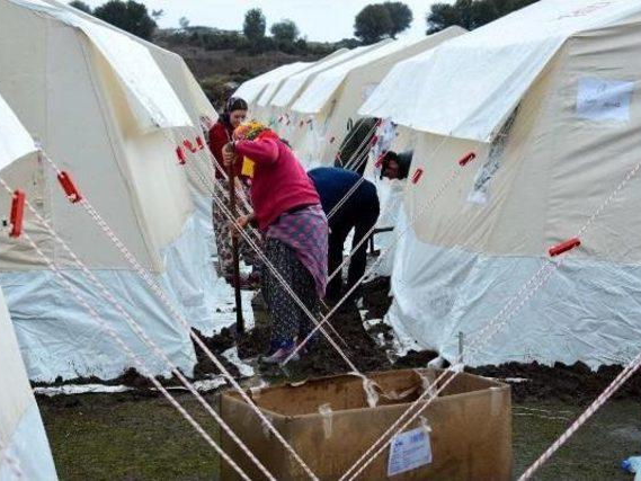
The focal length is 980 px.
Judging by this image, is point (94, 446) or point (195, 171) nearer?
point (94, 446)

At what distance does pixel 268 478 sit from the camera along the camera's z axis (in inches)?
139

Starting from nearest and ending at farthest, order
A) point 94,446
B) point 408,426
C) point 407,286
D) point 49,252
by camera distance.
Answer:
point 408,426, point 94,446, point 49,252, point 407,286

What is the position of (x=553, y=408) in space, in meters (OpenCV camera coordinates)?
(1.24, 0.90, 5.24)

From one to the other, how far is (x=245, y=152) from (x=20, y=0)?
5.15ft

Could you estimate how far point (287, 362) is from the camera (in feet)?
19.9

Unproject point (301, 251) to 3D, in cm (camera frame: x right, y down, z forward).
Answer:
(-12, 7, 601)

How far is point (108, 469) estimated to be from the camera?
14.6 feet

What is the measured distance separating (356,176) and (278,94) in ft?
46.6

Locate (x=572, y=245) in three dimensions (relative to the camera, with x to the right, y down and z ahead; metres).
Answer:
(0.97, 0.02, 3.76)

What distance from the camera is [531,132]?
5775mm

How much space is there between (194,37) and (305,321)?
56490 mm

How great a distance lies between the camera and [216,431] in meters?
4.90

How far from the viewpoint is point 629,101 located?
5684mm

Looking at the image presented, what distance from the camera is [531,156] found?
5.74 meters

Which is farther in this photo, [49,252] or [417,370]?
[49,252]

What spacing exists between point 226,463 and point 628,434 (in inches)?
84.9

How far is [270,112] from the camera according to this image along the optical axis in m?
23.4

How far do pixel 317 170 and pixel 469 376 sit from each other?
4016mm

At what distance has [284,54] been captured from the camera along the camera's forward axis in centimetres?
5498

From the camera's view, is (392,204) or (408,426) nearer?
(408,426)

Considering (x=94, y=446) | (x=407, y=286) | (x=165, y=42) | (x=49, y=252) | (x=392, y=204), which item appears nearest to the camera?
(x=94, y=446)

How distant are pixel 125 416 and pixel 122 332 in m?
0.69
